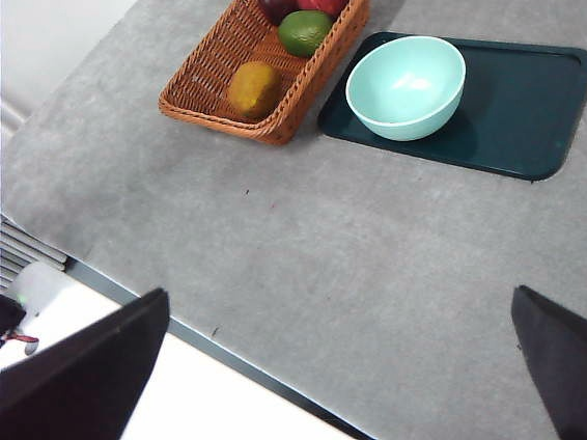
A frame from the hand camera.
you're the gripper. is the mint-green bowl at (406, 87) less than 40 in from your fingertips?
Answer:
Yes.
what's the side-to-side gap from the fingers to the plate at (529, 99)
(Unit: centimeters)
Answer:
right: 19.0
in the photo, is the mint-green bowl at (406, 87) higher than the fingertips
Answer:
Yes.
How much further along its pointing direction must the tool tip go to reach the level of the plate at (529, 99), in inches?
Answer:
14.5
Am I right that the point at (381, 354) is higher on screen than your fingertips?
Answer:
No.
